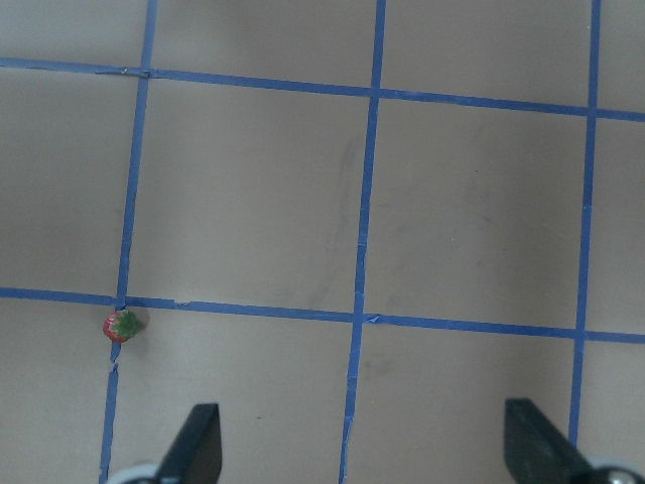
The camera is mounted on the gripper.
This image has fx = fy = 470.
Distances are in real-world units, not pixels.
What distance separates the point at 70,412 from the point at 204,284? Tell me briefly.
About 186 mm.

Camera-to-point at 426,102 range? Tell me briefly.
497 mm, roughly.

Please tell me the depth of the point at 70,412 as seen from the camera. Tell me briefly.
473 mm or so.

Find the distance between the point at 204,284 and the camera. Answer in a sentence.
I'd say 483 mm.

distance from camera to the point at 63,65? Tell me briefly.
Looks like 484 mm.

